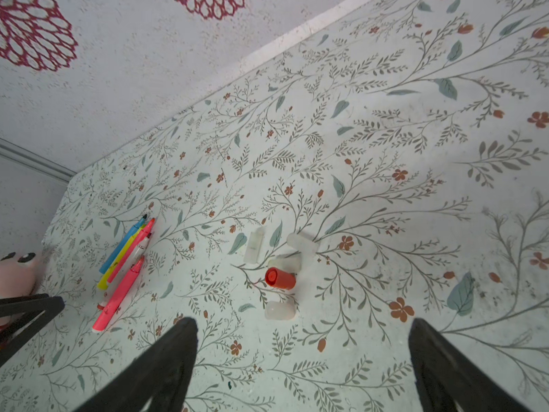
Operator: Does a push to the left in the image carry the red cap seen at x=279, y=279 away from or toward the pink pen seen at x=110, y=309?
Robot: toward
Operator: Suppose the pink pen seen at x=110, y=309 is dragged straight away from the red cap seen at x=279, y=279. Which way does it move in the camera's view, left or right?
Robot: left
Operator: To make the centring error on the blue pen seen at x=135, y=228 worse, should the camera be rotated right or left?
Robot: right
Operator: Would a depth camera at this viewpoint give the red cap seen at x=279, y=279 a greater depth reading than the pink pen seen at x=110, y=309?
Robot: no
